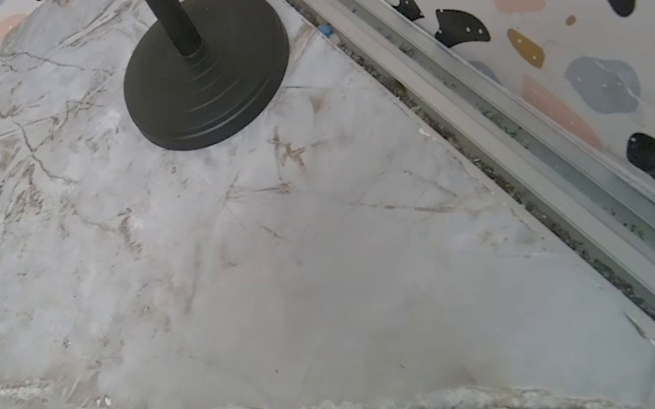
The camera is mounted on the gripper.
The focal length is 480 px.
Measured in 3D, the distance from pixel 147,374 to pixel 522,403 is 0.176 m.
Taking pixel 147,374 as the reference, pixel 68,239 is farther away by 0.054 m.
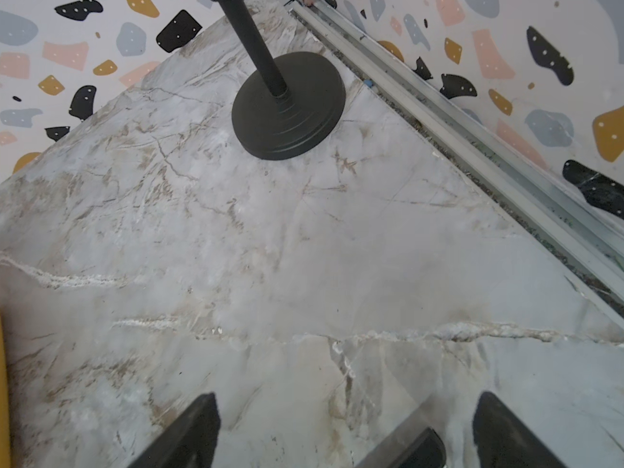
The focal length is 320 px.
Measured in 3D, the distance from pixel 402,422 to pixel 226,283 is 0.161 m.
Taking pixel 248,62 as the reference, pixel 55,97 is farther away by 0.059 m.
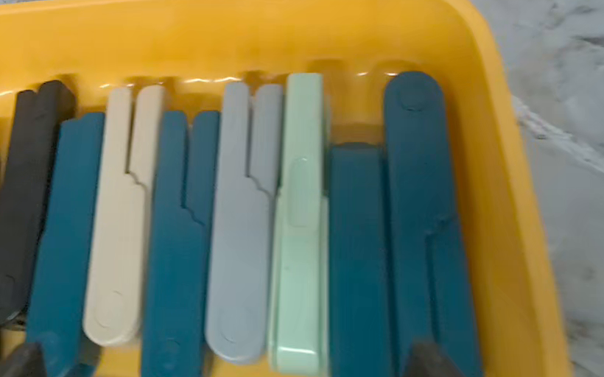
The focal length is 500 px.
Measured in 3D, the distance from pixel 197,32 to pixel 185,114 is 0.048 m.
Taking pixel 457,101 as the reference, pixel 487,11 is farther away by 0.058 m.
